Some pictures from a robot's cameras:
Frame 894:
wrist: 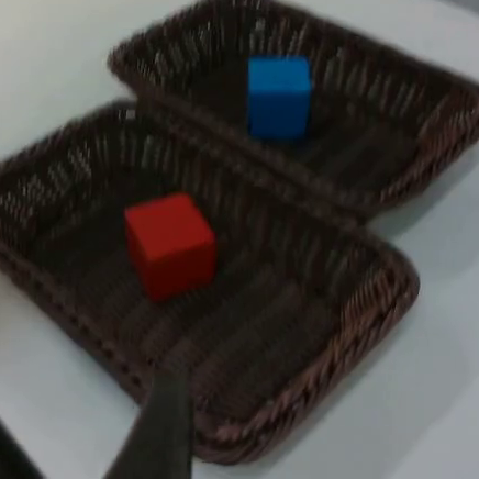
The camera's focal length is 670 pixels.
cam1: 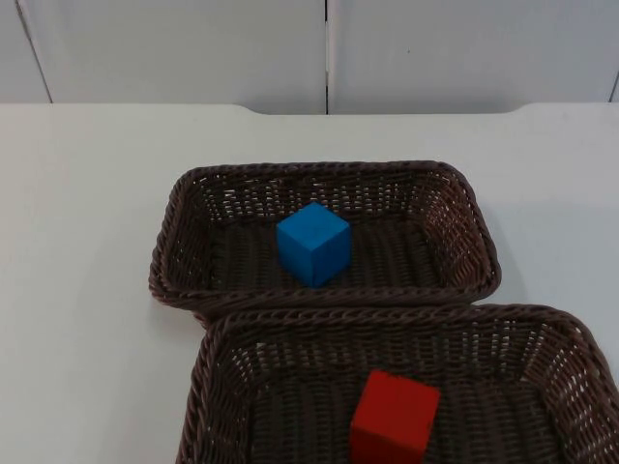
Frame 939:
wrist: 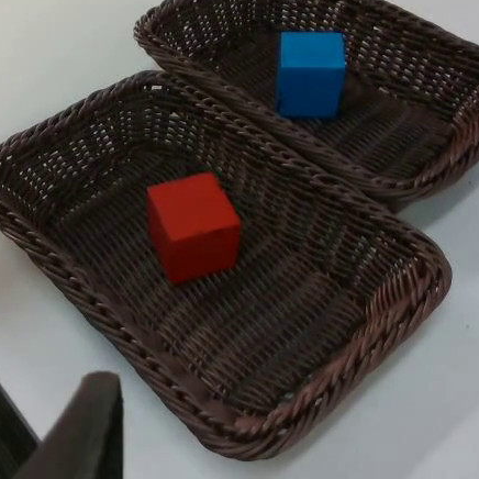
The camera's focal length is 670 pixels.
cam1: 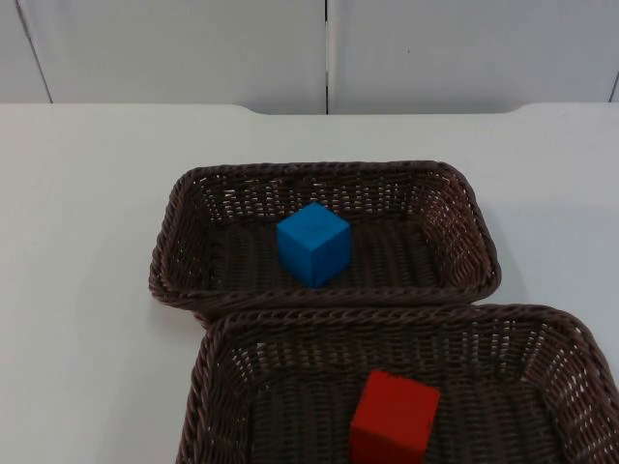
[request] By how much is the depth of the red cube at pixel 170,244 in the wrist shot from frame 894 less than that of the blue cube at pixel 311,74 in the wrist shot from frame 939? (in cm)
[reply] 8.7 centimeters
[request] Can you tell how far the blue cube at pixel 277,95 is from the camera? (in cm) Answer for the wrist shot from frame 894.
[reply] about 54.9 centimeters
